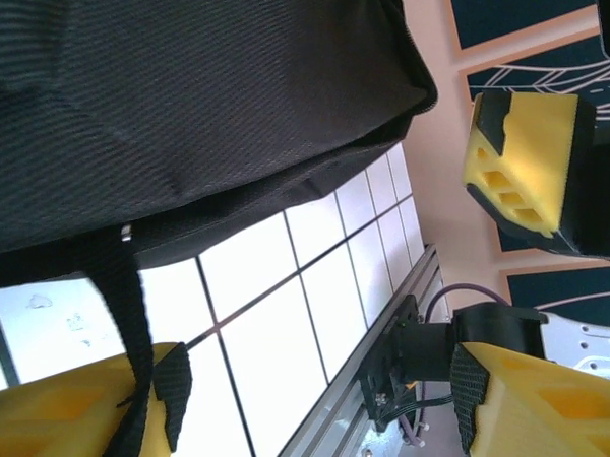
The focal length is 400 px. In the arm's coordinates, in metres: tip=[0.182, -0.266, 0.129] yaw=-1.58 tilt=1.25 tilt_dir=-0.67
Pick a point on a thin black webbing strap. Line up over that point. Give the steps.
Thin black webbing strap: at (133, 315)
Spot straight below the gripper: (36, 366)
Gap right in the image ≈ -0.042 m, ignoring height (the point only appears right of the landing spot because of the viewpoint)
Gap up in the image ≈ 0.006 m
Image right, in the arm's axes = (cos(yaw), sin(yaw)) = (cos(-1.58), sin(-1.58)) = (-0.009, -1.000)
Image up, in the arm's axes = (-sin(yaw), cos(yaw)) = (1.000, -0.009)
Move = gap right × image right + gap up × image up = -0.042 × (-0.009, -1.000) + 0.006 × (1.000, -0.009) = (0.006, 0.042) m
Target = tip + move = (0.182, -0.266) + (0.006, 0.042) = (0.188, -0.224) m
Distance to move = √(0.006² + 0.042²) = 0.042 m
Lined up before moving (within 0.02 m)? 0.042 ≥ 0.02, so no
